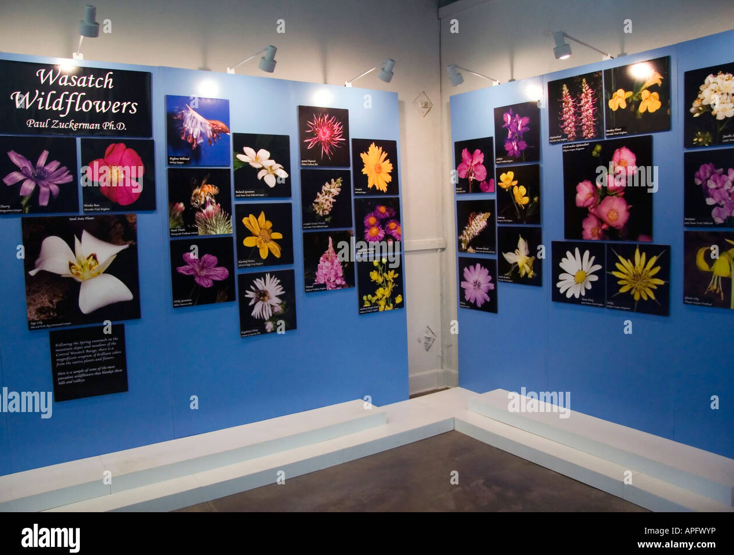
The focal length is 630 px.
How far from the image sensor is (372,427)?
5850mm

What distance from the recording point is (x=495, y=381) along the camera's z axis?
670 centimetres

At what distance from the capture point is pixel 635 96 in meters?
5.15

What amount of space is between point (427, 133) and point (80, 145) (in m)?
3.86

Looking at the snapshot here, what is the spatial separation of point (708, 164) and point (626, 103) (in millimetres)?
882

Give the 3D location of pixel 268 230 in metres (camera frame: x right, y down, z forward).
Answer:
(-0.90, -0.43, 5.73)

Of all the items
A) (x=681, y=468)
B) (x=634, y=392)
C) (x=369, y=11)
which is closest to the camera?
(x=681, y=468)

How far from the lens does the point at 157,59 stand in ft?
17.8

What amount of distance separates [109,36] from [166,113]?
78cm

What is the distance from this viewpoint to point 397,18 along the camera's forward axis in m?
6.99

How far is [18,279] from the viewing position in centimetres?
469

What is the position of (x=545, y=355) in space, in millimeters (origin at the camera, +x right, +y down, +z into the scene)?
(1748, 758, 6122)

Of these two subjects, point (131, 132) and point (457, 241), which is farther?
point (457, 241)

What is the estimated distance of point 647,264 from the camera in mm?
5163

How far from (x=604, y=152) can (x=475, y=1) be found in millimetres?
2507

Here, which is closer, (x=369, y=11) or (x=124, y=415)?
(x=124, y=415)

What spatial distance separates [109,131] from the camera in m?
4.96

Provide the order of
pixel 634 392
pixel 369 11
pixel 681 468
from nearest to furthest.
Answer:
pixel 681 468 → pixel 634 392 → pixel 369 11

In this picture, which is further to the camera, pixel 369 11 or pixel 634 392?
pixel 369 11

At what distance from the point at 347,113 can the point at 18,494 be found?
167 inches

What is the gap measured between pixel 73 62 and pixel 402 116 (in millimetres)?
3484

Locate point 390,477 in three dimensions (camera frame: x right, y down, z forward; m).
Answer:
(0.19, 1.61, 5.06)

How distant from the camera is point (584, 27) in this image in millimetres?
5672
